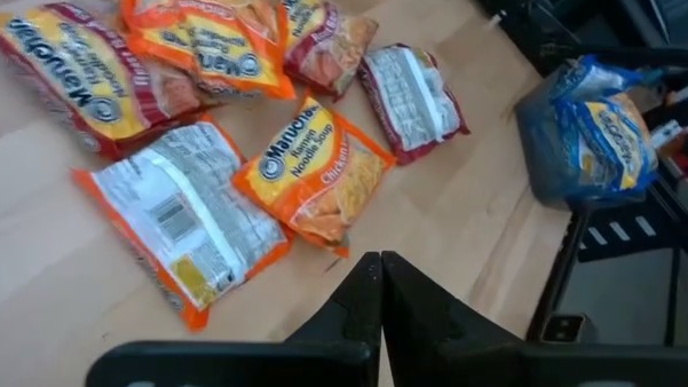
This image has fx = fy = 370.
Find the depth of the orange chicken packet at (316, 173). Report lengths in m. 0.323 m.
Can you measure the orange chicken packet at (316, 173) to the spot at (505, 269) in m? 0.291 m.
Looking at this photo, what's the depth of the spot at (54, 285) in m? 0.239 m.
